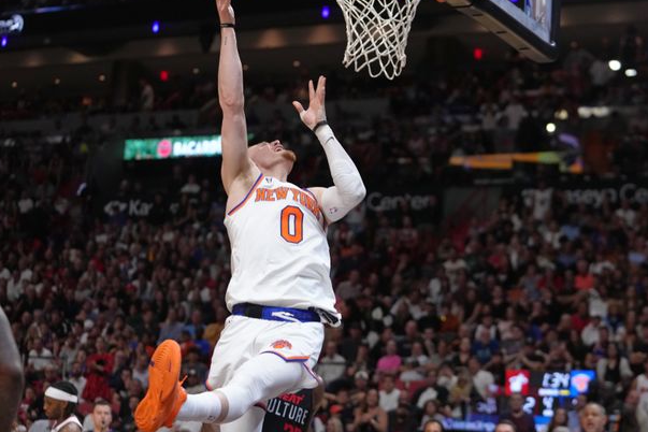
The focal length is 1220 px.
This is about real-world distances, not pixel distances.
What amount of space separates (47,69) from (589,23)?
46.8 ft

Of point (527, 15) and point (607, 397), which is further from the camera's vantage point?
point (607, 397)

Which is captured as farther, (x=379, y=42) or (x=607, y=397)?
(x=607, y=397)

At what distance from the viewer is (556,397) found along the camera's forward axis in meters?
14.5

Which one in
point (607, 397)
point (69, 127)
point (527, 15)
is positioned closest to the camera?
point (527, 15)

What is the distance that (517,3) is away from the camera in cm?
839

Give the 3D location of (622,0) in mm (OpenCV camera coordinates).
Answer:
(5877, -4239, 23911)

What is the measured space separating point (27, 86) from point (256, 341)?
93.3ft

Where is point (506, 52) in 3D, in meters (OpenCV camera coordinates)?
(4.04, -3.62, 26.87)

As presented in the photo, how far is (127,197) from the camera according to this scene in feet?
80.3

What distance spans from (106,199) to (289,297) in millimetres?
19116

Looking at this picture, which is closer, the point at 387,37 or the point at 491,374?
the point at 387,37

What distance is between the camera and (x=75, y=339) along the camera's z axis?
1944 centimetres

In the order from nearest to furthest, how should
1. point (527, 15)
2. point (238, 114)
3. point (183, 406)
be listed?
point (183, 406)
point (238, 114)
point (527, 15)

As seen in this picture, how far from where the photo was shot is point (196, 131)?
24941 millimetres

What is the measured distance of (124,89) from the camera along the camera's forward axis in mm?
30665

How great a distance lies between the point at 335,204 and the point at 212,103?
19909 millimetres

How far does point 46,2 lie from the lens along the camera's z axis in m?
27.3

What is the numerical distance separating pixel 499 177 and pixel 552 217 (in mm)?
1814

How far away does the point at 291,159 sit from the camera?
6.89m

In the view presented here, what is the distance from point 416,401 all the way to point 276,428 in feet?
27.9

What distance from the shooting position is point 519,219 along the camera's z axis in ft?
64.7

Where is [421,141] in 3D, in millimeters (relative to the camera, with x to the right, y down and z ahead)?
(1780, -1359, 22154)
